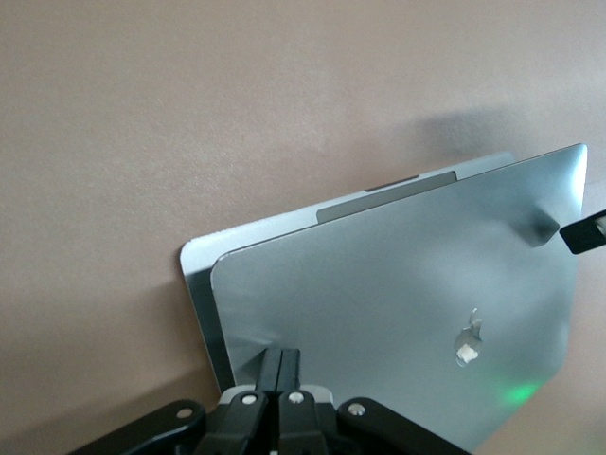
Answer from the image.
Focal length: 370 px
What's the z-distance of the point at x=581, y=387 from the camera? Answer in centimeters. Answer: Roughly 37 centimeters.
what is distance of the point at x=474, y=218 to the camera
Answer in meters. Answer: Roughly 0.23 meters.
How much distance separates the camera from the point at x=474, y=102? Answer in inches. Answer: Roughly 12 inches.
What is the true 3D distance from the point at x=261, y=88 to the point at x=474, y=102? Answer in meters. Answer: Roughly 0.19 meters.
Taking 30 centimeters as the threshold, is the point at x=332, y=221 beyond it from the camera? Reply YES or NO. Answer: NO.
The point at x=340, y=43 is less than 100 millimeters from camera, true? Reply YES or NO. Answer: NO.
